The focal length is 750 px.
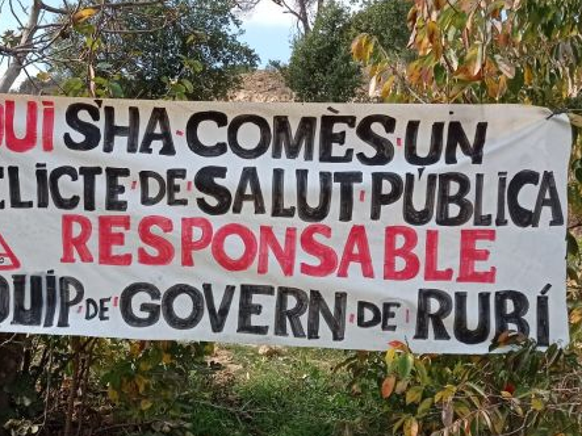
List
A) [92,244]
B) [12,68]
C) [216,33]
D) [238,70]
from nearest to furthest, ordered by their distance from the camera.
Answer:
[92,244]
[12,68]
[216,33]
[238,70]

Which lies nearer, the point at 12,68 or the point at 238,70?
the point at 12,68

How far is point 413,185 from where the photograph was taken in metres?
2.67

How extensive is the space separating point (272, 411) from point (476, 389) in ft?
5.40

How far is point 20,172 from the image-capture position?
2.62 m

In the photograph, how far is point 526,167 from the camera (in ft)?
8.80

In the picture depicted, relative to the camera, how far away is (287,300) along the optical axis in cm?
268

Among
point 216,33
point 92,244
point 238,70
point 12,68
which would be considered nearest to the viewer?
point 92,244

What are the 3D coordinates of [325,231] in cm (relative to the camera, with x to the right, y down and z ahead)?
(12, 5, 266)

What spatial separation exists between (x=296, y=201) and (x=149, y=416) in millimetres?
1091

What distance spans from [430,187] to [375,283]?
0.38m

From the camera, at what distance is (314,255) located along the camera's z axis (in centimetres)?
267

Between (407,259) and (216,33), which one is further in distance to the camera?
(216,33)

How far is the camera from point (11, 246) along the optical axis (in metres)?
2.62

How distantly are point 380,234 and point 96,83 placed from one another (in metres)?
1.24

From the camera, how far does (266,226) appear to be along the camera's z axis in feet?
8.72

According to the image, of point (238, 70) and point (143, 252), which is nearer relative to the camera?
point (143, 252)

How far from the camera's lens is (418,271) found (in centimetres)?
268

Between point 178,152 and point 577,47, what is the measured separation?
1435 millimetres

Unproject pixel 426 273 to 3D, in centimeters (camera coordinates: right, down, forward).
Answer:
(47, 20, 268)

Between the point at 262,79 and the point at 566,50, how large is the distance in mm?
21612

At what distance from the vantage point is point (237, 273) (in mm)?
2666

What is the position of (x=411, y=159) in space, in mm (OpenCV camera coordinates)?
(413, -201, 2669)
